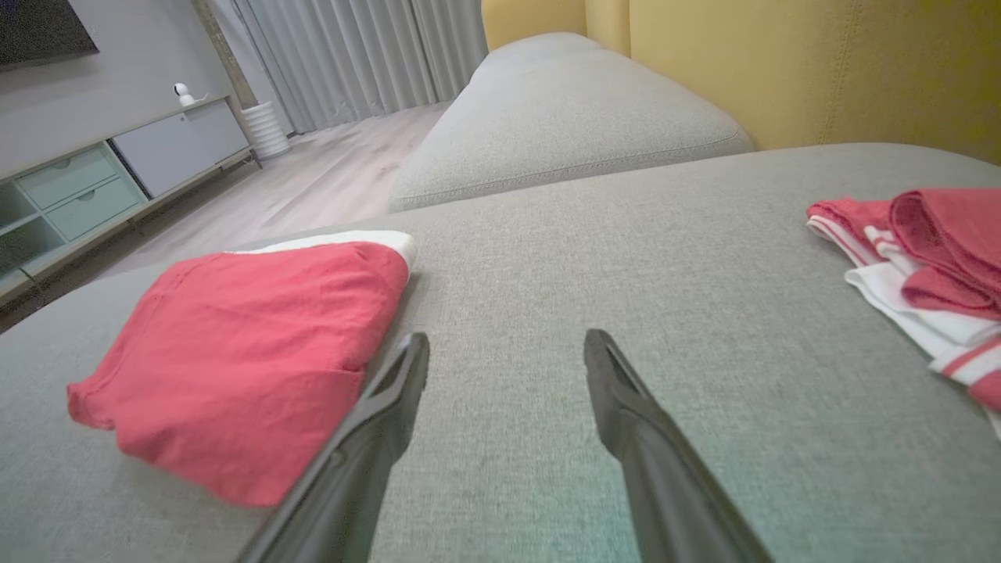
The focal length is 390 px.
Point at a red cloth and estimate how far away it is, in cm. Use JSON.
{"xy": [224, 381], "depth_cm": 16.6}
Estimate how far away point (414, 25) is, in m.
3.048
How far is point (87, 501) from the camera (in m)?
0.182
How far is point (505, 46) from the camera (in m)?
2.221
